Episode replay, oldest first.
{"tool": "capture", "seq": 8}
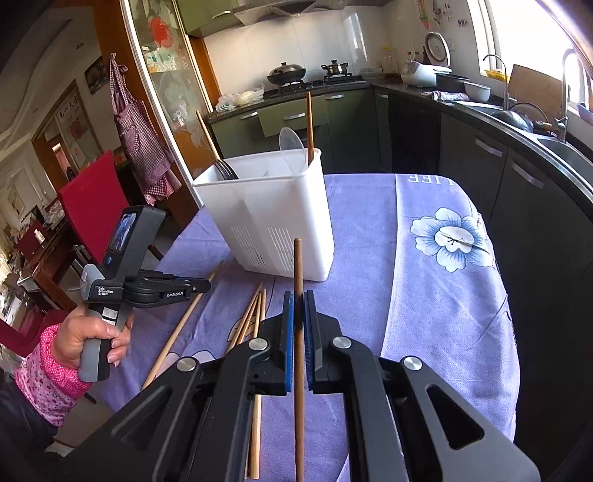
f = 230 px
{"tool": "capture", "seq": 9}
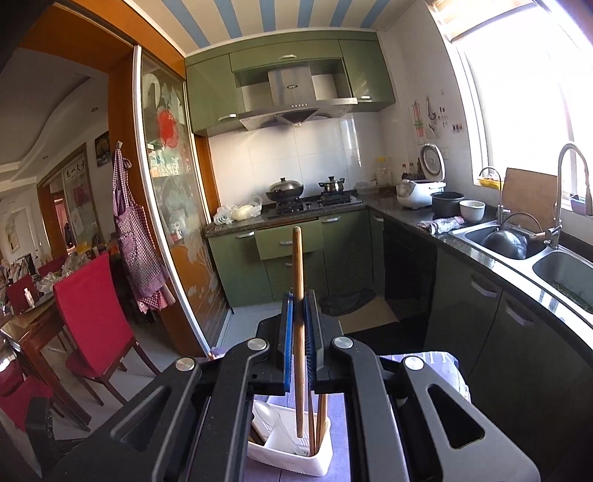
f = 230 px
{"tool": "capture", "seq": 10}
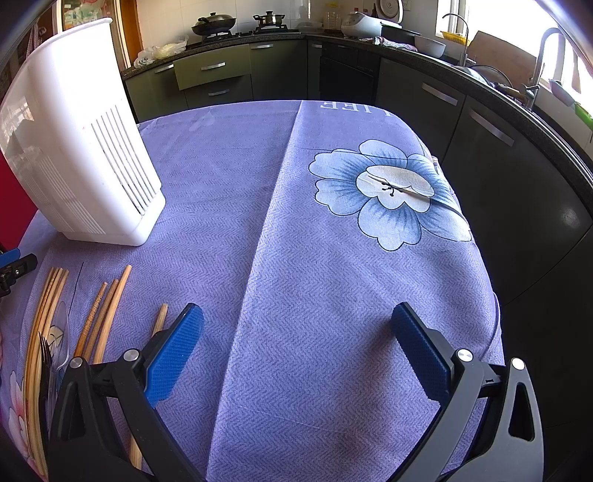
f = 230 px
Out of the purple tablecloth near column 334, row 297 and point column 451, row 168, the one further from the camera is point column 451, row 168.
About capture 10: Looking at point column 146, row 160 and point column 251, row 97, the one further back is point column 251, row 97.
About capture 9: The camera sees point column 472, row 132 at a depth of 0.96 m.
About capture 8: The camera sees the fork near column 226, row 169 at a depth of 0.27 m.
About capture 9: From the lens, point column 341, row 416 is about 0.33 m away.
